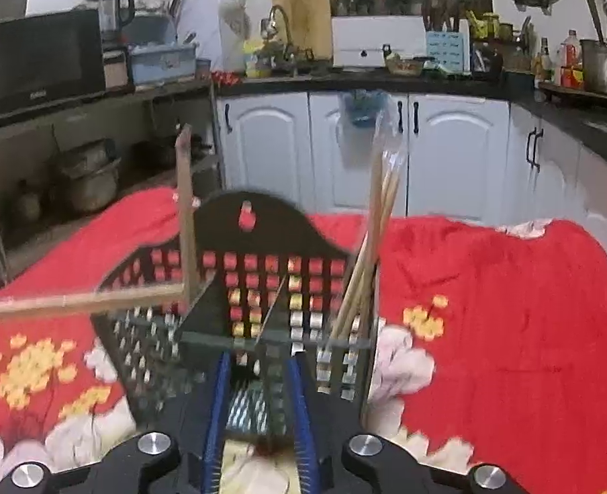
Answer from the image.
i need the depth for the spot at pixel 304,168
180 cm

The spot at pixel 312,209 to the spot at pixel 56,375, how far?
161 cm

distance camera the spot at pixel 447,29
182 cm

